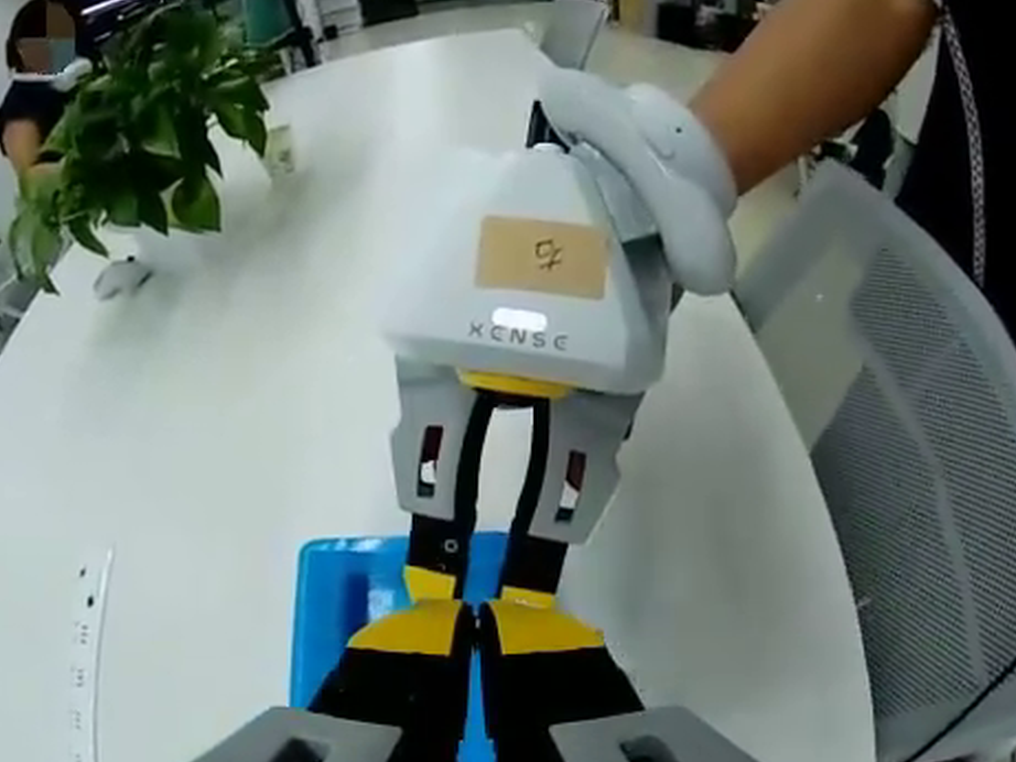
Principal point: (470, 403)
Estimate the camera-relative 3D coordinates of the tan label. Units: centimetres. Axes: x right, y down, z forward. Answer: (1.0, -2.7, 9.0)
